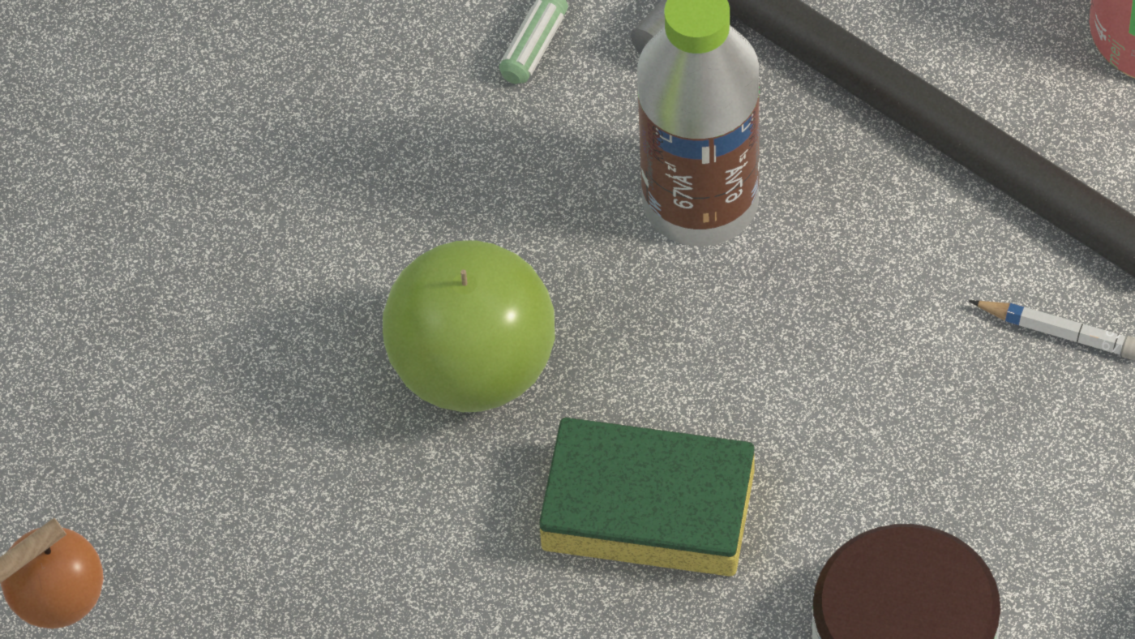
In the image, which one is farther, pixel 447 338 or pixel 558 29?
pixel 558 29

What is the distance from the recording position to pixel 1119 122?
7.451 feet

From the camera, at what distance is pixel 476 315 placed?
213.9 cm

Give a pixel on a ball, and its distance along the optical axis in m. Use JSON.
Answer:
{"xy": [56, 583], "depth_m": 1.917}

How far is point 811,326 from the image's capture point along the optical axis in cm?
221.5

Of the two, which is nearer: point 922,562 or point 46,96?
point 922,562

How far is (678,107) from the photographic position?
2.15m

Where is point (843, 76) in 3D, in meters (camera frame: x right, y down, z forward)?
(0.135, -0.119, 2.269)

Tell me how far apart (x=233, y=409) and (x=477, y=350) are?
0.446 feet

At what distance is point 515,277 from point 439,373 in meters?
0.06

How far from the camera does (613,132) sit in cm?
227.8

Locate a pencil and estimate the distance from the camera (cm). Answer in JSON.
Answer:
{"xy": [1060, 328], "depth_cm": 219.9}

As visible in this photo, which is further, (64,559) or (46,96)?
(46,96)

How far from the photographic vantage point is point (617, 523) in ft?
7.00

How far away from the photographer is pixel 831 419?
2.19 m

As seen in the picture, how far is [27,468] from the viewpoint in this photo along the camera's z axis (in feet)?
7.18

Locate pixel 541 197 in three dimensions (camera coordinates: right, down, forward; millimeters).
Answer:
(-12, -60, 2259)

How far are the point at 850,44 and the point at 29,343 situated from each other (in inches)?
16.75

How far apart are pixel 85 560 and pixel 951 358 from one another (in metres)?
0.48
